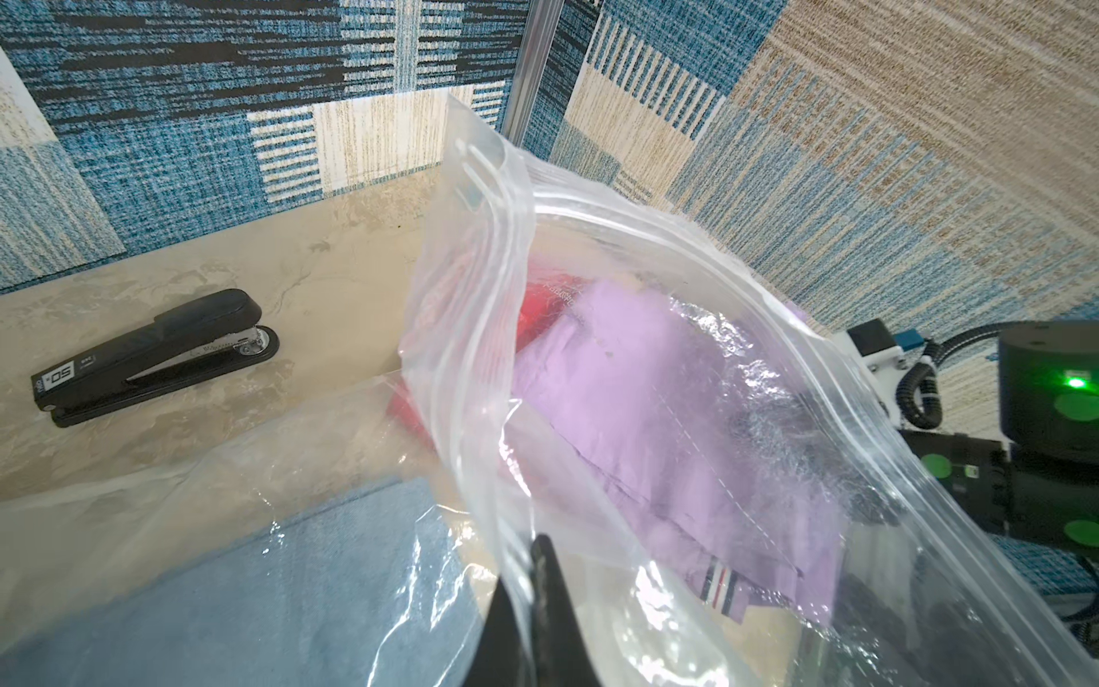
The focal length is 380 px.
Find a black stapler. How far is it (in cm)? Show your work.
Pixel: (204, 339)
Edge pixels: (141, 326), (164, 394)
Span in the image = √((164 − 141)² + (394 − 326)²) = 72 px
True span ≈ 6.0 cm
Distance from the camera = focal length × true span / span in the image = 380 × 6.0 / 72 = 31.7 cm
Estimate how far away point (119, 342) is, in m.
0.295
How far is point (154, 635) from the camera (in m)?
0.223
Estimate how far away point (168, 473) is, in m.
0.300
